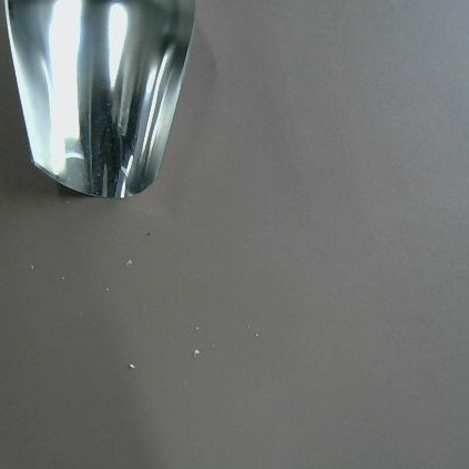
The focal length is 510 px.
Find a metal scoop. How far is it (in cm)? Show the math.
Position in the image: (99, 63)
Opposite edges: (21, 98), (176, 98)
Span in pixels = 176 - 21 = 155 px
Real span ≈ 8.0 cm
Distance = focal length × real span / span in pixels = 510 × 8.0 / 155 = 26.3 cm
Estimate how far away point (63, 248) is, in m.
0.304
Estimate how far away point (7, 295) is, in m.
0.302
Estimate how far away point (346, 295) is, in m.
0.317
